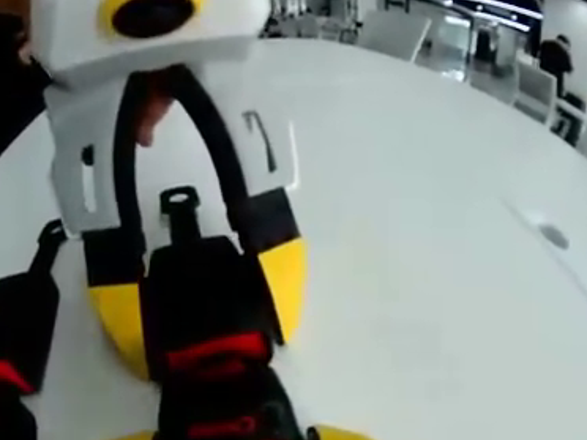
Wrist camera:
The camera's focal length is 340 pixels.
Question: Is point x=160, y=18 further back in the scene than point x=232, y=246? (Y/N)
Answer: N

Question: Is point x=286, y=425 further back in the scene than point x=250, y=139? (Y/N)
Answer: N

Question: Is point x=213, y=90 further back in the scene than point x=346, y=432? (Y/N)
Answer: Y

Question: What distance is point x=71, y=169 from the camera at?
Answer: Approx. 4.2 in

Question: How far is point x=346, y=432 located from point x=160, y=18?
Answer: Approx. 5.6 in

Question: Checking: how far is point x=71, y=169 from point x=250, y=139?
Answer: Approx. 2.8 in

